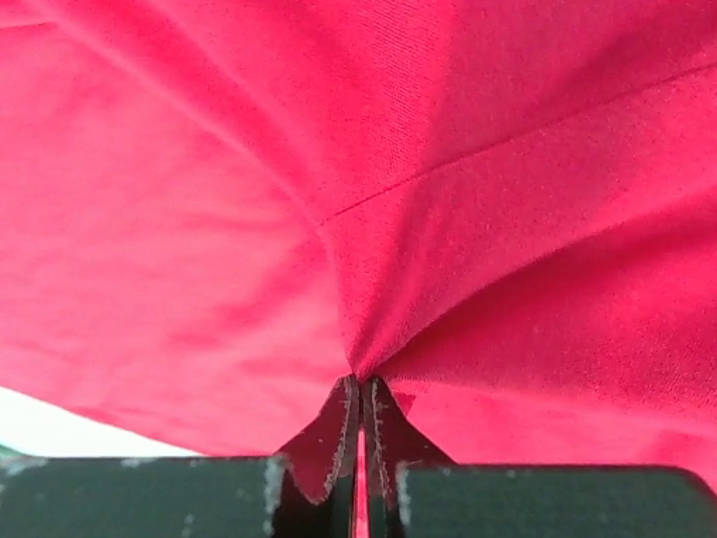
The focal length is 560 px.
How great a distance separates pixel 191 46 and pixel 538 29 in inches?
3.27

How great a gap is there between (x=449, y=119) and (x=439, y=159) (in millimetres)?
11

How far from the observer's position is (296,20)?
130 mm

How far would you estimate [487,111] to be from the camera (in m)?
0.13

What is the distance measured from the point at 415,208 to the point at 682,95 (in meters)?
0.07

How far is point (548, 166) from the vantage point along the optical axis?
0.13 m

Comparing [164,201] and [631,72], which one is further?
[164,201]

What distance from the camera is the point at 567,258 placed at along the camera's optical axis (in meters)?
0.14

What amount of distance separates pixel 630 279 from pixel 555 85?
0.05 meters

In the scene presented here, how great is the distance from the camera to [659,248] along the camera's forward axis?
0.14 metres

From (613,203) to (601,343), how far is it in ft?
0.13

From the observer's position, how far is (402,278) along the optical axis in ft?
0.52

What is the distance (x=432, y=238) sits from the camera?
151 millimetres

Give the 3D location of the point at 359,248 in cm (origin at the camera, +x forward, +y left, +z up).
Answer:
(15.8, 0.0, 0.6)

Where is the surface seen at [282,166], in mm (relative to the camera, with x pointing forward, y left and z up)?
(156, 21, 28)

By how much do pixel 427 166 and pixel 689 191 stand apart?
6.1 cm

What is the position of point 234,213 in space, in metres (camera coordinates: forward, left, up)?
(0.181, 0.040, 0.018)

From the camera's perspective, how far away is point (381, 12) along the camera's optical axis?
0.401 ft

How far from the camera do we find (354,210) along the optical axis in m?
0.15

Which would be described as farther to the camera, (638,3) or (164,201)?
(164,201)
